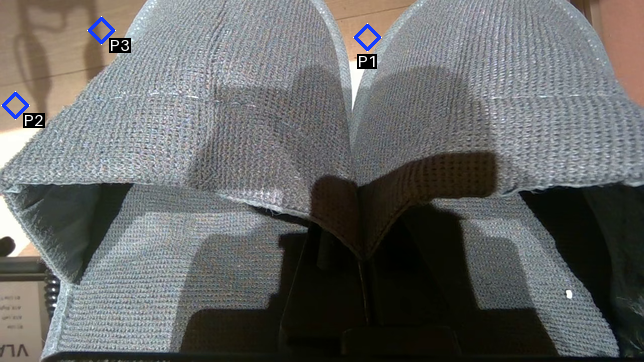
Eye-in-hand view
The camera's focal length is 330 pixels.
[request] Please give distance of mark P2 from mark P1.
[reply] 589 millimeters
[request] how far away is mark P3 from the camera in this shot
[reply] 521 millimeters
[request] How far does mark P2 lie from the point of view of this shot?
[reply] 531 millimeters
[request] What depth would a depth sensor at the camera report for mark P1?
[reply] 529 millimeters
